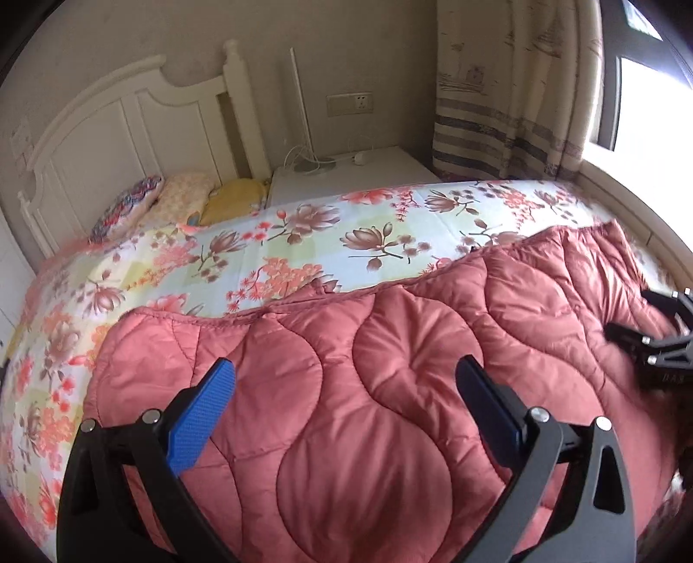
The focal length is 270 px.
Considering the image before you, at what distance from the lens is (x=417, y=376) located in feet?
0.46

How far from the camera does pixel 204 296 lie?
26.9 centimetres

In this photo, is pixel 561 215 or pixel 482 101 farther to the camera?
pixel 482 101

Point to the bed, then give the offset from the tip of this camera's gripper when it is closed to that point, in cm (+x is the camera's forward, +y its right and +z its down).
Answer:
(303, 243), offset (18.2, -4.9, -8.5)

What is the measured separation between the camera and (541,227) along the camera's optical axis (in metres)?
0.29

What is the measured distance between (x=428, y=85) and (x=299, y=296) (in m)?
1.04

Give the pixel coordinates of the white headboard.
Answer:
(108,130)

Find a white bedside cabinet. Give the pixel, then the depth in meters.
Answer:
(360, 173), 0.783 meters

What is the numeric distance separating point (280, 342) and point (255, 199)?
724mm

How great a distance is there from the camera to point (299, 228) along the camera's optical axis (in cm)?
33.7

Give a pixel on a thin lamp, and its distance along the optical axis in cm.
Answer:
(303, 108), 78.4 cm

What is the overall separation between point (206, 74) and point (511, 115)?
0.97 meters

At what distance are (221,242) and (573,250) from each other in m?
0.42

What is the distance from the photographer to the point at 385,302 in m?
0.18

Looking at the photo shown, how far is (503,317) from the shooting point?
0.15 metres

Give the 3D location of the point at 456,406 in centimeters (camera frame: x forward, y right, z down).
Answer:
(11.9, 5.7, 6.3)

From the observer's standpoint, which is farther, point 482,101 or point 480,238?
point 482,101

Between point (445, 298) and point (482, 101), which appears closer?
point (445, 298)

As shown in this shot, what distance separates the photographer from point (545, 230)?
0.679 ft

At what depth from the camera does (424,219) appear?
0.32 metres

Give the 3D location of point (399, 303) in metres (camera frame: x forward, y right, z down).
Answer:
(0.174, 0.035, 0.012)
